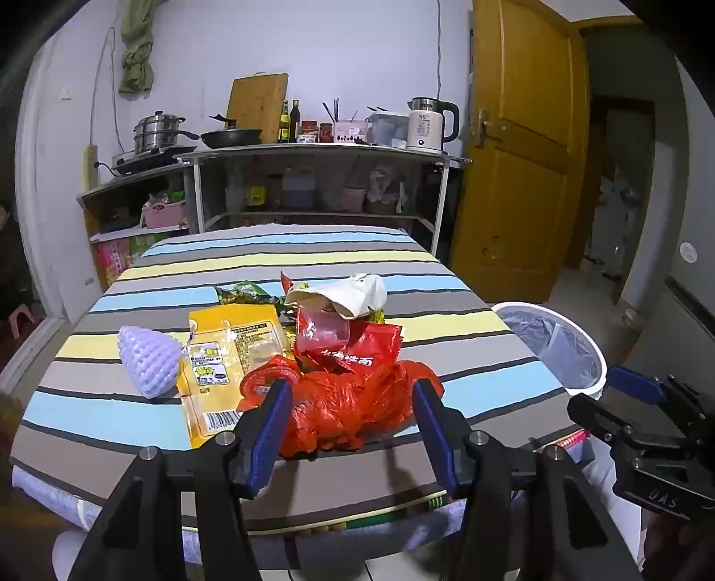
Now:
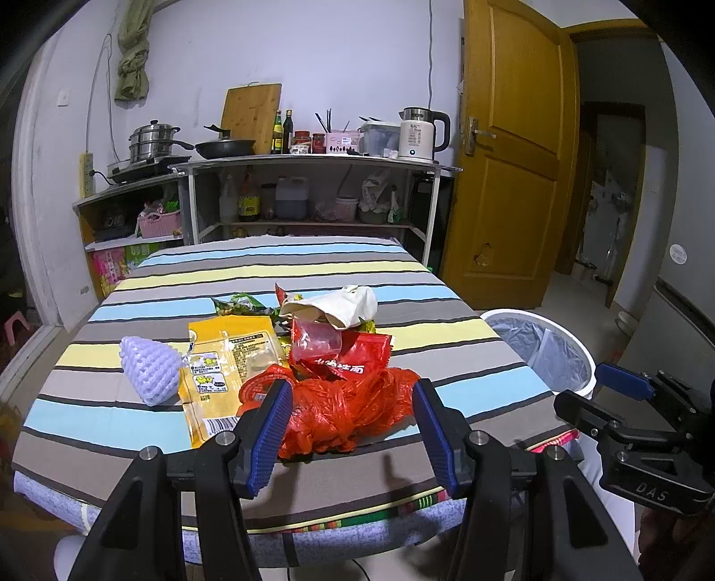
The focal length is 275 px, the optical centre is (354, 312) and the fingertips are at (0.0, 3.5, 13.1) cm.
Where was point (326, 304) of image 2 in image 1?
[334, 292]
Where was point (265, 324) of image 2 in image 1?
[269, 313]
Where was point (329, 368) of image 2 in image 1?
[336, 359]
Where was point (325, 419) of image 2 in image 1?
[332, 415]
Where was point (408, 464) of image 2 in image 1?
[414, 465]
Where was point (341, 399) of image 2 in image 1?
[349, 394]
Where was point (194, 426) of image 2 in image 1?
[193, 420]
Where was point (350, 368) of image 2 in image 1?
[358, 360]
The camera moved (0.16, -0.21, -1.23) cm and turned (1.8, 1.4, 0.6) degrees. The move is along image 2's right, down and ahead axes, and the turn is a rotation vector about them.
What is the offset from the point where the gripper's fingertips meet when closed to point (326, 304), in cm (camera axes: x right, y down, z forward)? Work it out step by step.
Same point in image 1: (334, 292)
Lens distortion: small
Corrected for the turn = (334, 292) rotated by (-1.8, -1.4, -0.6) degrees = (327, 301)
Parallax in y = 301 - 304 = -3 px, too small to triangulate
Depth by eye ≈ 23.8 cm
Right of the camera = (x - centre x) × depth / focal length = (326 - 354) × 23.8 / 275 = -2.4 cm
Down from the camera = (y - centre y) × depth / focal length = (304 - 312) × 23.8 / 275 = -0.7 cm
Offset = (right, down, depth) - fingertips = (-2.4, -0.7, 23.8) - (0.0, 3.5, 13.1) = (-2.4, -4.2, 10.7) cm
Between the fingers? no
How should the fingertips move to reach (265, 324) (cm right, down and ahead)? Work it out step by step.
Same point in image 1: (269, 313)
Lens distortion: small
Corrected for the turn = (269, 313) rotated by (-1.8, -1.4, -0.6) degrees = (262, 323)
Parallax in x = 262 - 265 = -3 px, too small to triangulate
Depth by eye ≈ 25.6 cm
Right of the camera ≈ -8.6 cm
Down from the camera ≈ 1.1 cm
Offset = (right, down, depth) - fingertips = (-8.6, 1.1, 25.6) - (0.0, 3.5, 13.1) = (-8.6, -2.4, 12.5) cm
Between the fingers? no
